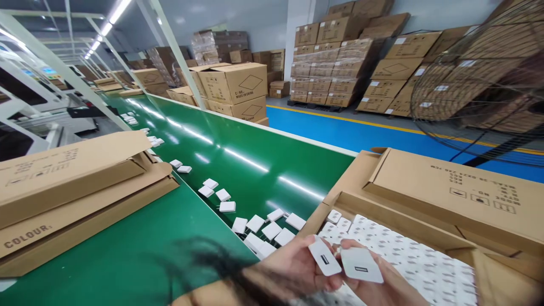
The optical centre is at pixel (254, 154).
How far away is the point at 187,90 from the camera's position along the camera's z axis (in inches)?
60.90

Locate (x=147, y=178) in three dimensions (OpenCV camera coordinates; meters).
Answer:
(-0.317, 0.095, 0.400)

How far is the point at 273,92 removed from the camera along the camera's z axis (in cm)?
308.9

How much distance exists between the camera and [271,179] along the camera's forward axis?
5.345 feet

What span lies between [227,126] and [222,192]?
3.175 feet

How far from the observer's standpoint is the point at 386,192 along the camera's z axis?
1.267 ft

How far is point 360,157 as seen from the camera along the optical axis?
56.0 centimetres

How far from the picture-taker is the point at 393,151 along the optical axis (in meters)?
0.496

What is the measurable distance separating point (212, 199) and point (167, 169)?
8.35 inches

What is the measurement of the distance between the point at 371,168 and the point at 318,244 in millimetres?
493

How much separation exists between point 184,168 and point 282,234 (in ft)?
1.706

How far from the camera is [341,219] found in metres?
0.344

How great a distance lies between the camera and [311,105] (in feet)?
8.132

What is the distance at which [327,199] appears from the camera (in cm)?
43.7

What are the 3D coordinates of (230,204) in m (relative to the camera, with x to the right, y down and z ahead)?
(-0.081, 0.224, 0.454)

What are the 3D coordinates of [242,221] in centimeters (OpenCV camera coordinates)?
(-3.7, 26.7, 40.2)
